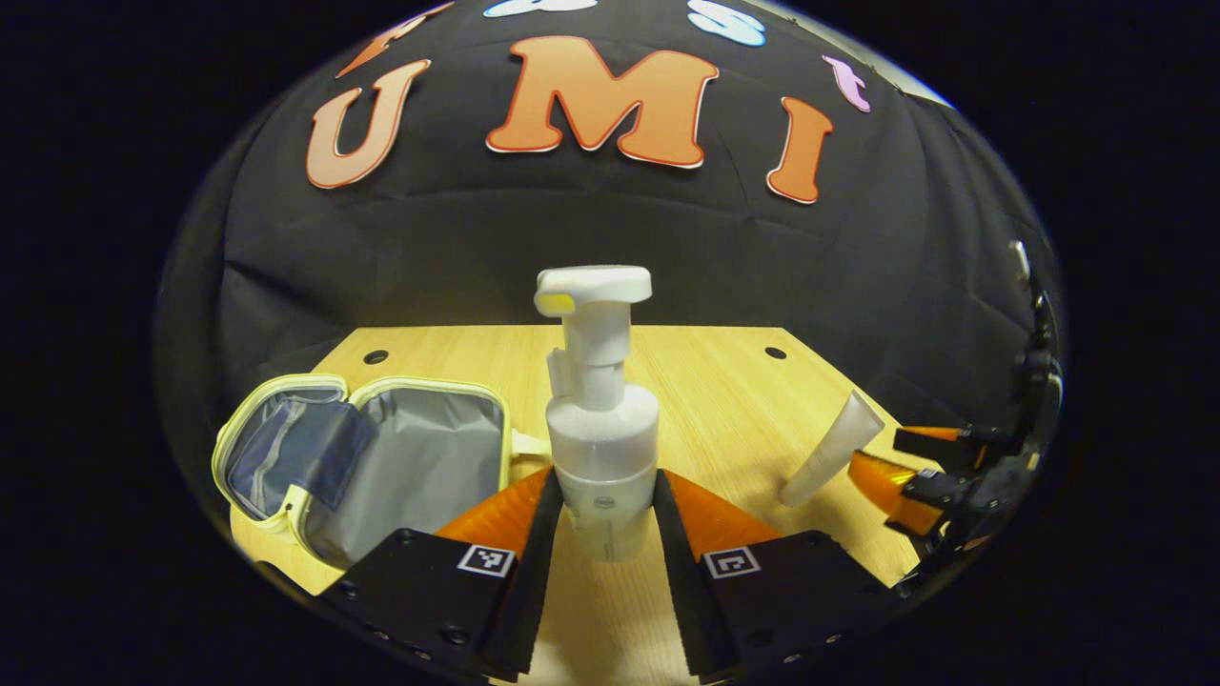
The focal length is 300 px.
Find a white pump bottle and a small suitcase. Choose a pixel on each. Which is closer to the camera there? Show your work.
White pump bottle: pixel (604, 418), depth ≈ 10.2 cm
Small suitcase: pixel (381, 457), depth ≈ 29.0 cm
Depths: 10.2 < 29.0
Closer to the camera: white pump bottle
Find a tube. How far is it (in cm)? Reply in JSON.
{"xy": [831, 449], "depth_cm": 22.3}
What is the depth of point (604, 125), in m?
0.385
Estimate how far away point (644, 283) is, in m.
0.088
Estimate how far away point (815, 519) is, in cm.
25.0
